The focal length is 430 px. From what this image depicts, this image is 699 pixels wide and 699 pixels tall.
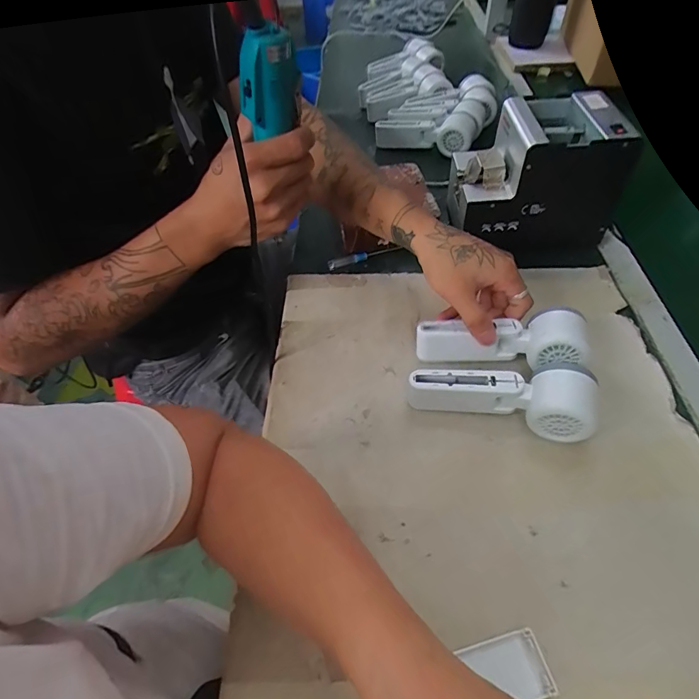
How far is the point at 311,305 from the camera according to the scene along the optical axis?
53.2 cm

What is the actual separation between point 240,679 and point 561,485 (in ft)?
0.963

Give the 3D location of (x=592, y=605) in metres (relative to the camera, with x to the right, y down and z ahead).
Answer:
(0.180, 0.189, 0.321)

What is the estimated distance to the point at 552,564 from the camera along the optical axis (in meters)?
0.341

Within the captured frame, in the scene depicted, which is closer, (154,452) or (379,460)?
(154,452)

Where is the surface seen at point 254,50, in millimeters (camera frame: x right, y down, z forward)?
(-69, -217, 315)

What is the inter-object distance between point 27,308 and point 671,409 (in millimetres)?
619

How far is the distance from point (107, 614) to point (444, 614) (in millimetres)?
303

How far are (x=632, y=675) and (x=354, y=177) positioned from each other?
50.1 cm

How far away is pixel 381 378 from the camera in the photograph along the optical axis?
1.494 feet

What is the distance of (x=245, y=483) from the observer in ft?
0.848

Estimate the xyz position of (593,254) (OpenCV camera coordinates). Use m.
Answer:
(0.316, -0.124, 0.563)

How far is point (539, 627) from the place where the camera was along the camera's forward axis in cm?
31.2

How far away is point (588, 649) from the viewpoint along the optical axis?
30.4 cm

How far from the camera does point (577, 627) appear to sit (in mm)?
313

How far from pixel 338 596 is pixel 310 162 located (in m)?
0.326

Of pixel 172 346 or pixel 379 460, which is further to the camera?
pixel 172 346

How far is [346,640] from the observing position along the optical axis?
0.191 meters

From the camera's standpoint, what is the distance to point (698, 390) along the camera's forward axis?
42.5 centimetres

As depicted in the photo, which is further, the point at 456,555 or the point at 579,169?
the point at 579,169

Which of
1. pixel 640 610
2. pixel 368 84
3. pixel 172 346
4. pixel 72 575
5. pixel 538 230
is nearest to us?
pixel 72 575

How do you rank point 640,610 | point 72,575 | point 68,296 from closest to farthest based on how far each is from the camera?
point 72,575
point 640,610
point 68,296

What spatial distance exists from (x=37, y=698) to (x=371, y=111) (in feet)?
2.830
